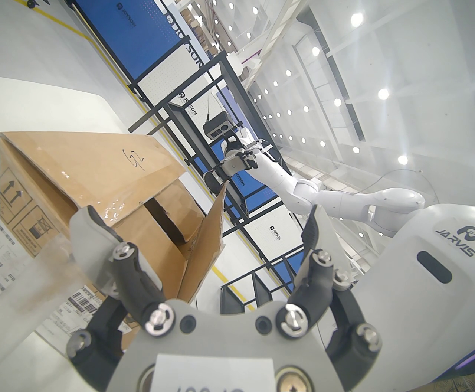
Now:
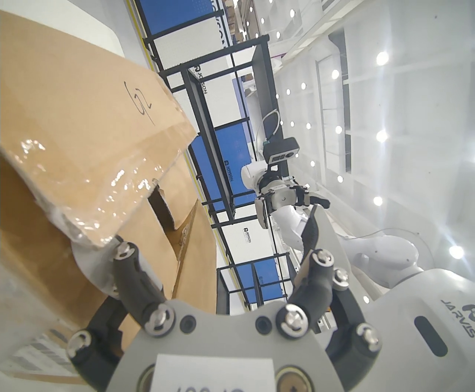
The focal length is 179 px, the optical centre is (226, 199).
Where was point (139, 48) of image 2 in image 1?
[127, 95]
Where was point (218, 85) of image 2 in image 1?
[206, 102]
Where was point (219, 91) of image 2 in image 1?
[208, 107]
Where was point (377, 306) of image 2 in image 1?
[383, 257]
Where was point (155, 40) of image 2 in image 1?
[138, 83]
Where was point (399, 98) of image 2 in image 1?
[387, 51]
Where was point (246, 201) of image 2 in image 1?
[262, 200]
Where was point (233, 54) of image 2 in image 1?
[209, 71]
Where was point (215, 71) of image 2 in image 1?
[198, 91]
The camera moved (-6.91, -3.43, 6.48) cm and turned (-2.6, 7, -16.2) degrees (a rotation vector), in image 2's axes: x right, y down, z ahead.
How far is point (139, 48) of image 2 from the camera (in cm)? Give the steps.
Match in image 1: (127, 95)
Lens distortion: too large to triangulate
Estimated depth ≈ 212.7 cm
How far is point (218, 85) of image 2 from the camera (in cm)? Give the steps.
Match in image 1: (206, 102)
Lens distortion: small
Corrected for the turn = (206, 102) rotated by (2.6, -7, 16.2) degrees = (213, 85)
Parallax in x = 213 − 218 = -5 px, too small to triangulate
Estimated depth ≈ 259.0 cm
